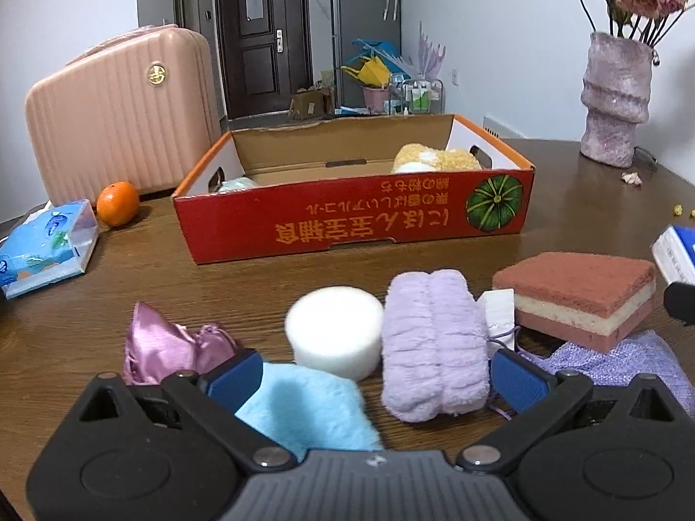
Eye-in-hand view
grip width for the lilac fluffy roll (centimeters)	5.4
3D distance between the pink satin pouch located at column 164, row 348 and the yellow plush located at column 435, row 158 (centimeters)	30.8
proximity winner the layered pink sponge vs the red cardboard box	layered pink sponge
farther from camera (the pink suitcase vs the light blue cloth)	pink suitcase
